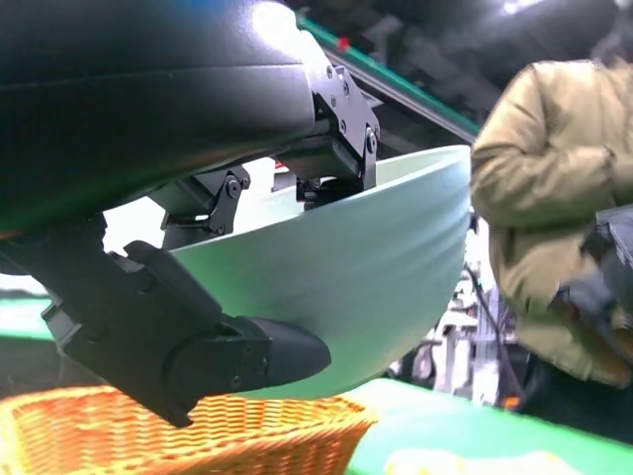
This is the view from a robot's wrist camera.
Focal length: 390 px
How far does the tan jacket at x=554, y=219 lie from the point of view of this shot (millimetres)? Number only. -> 707
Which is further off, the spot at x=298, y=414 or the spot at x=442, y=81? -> spot at x=442, y=81
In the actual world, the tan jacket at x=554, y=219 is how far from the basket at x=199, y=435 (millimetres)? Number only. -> 678
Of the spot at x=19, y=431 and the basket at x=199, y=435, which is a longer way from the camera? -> basket at x=199, y=435
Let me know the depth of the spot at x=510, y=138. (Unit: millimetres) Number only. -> 794
